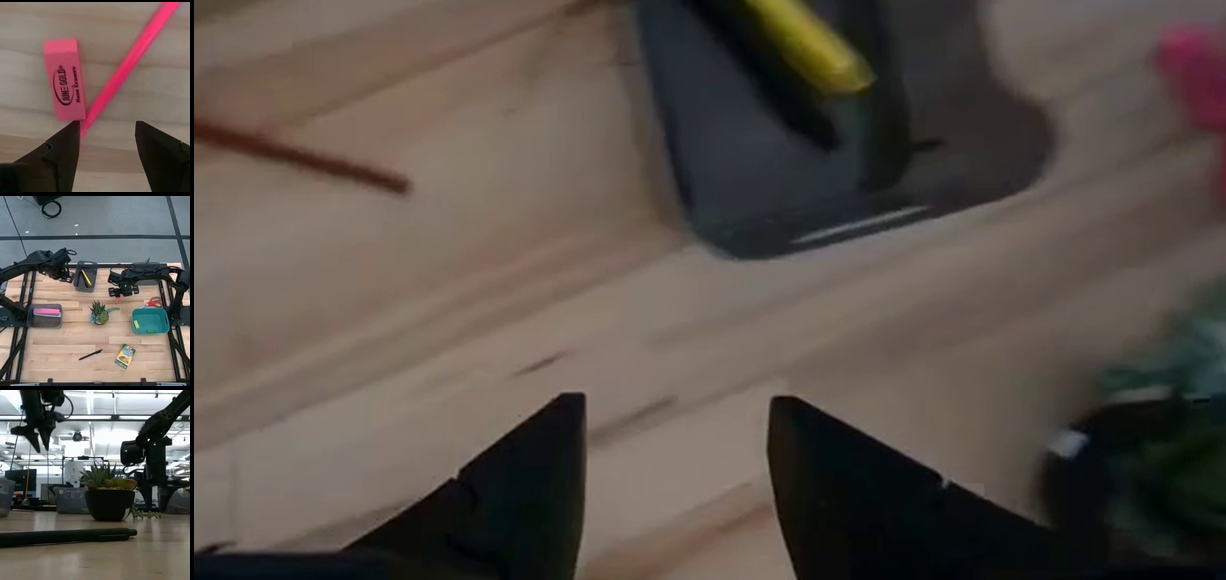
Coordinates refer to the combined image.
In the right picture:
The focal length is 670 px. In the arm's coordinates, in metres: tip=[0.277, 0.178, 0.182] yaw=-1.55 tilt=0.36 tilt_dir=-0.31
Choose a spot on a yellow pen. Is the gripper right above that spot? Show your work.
Yellow pen: at (774, 12)
Going straight down, the gripper lands at: (595, 355)
Offset right in the image ≈ 0.074 m
Offset up in the image ≈ 0.147 m
Image right, in the arm's axes = (cos(yaw), sin(yaw)) = (cos(-1.55), sin(-1.55)) = (0.021, -1.000)
Image up, in the arm's axes = (-sin(yaw), cos(yaw)) = (1.000, 0.021)
Move = offset right × image right + offset up × image up = 0.074 × (0.021, -1.000) + 0.147 × (1.000, 0.021) = (0.149, -0.071) m
Target = tip + move = (0.277, 0.178) + (0.149, -0.071) = (0.426, 0.107) m
Length of the move = √(0.149² + (-0.071)²) = 0.165 m
Lined up (within 0.02 m)? 0.165 ≥ 0.02, so no
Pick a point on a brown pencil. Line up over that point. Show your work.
Brown pencil: at (202, 128)
Going straight down, the gripper lands at: (595, 355)
Offset right in the image ≈ -0.164 m
Offset up in the image ≈ 0.095 m
Image right, in the arm's axes = (cos(yaw), sin(yaw)) = (cos(-1.55), sin(-1.55)) = (0.021, -1.000)
Image up, in the arm's axes = (-sin(yaw), cos(yaw)) = (1.000, 0.021)
Move = offset right × image right + offset up × image up = -0.164 × (0.021, -1.000) + 0.095 × (1.000, 0.021) = (0.092, 0.166) m
Target = tip + move = (0.277, 0.178) + (0.092, 0.166) = (0.369, 0.344) m
Length of the move = √(0.092² + 0.166²) = 0.190 m
Already lined up (within 0.02 m)? 0.190 ≥ 0.02, so no
